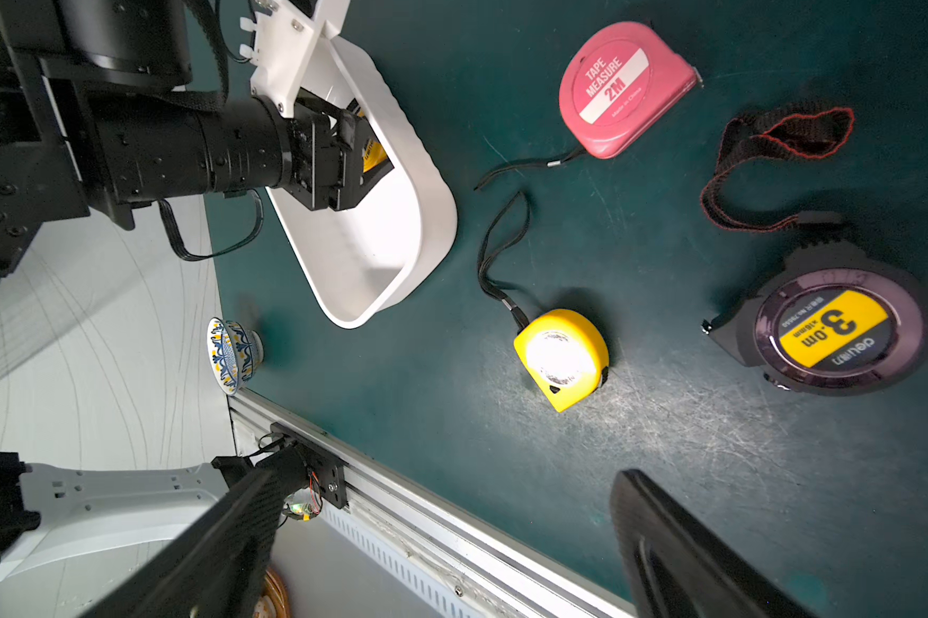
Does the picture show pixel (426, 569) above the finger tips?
No.
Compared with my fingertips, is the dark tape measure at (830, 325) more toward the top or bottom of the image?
Top.
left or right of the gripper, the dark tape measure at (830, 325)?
Right.
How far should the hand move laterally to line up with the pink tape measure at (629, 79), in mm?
Right 103 mm.
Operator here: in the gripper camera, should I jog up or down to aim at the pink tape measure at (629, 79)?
Up.
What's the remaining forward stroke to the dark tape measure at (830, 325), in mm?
69 mm.
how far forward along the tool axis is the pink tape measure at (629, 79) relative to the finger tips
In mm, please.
167 mm.
